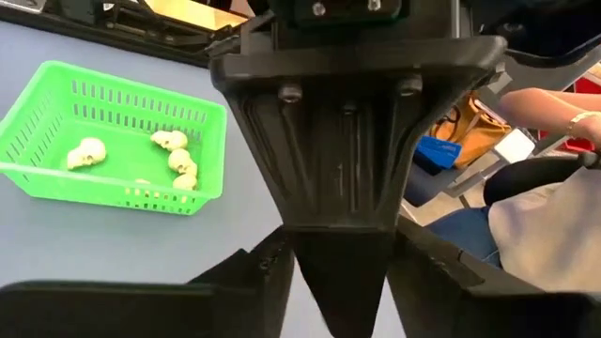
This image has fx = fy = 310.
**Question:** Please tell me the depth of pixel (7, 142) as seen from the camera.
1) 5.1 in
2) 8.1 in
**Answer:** 2) 8.1 in

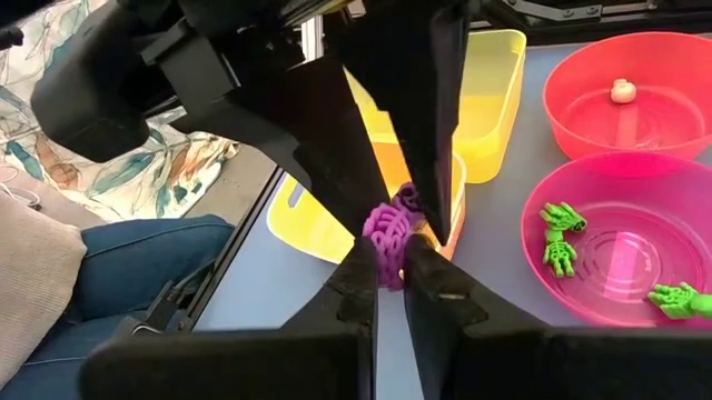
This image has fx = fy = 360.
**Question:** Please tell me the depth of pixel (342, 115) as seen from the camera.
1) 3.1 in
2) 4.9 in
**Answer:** 2) 4.9 in

